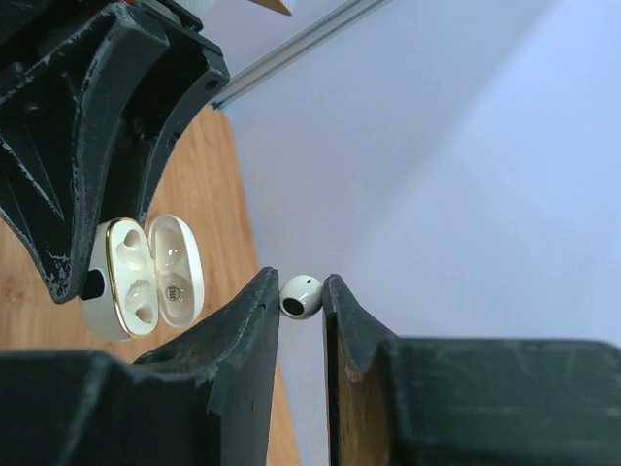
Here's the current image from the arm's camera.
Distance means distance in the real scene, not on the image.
Point (324, 265) and point (355, 75) sit about 14.2 inches from each other.
Of point (454, 192) and point (355, 75), the camera is farther from point (355, 75).
The estimated depth of point (345, 69) from the camera is 31.1 inches.
Out of point (547, 278) and point (104, 68), closest to the camera is point (104, 68).
Measured from the camera, point (598, 143) is 22.3 inches away.
Point (324, 265) lies at roughly 29.2 inches from the camera.
